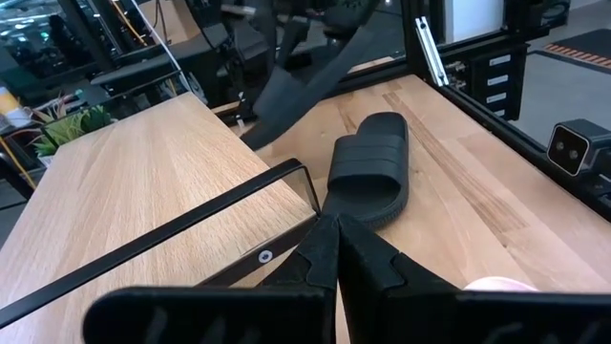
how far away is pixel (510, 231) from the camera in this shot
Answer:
About 31.0 cm from the camera.
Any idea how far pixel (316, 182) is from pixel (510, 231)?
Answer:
It's about 25.5 cm.
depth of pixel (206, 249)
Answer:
Its depth is about 16.7 cm.
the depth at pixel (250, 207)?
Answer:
Its depth is about 18.7 cm.
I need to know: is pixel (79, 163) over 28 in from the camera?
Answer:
Nope
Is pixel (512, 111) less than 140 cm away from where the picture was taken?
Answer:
Yep
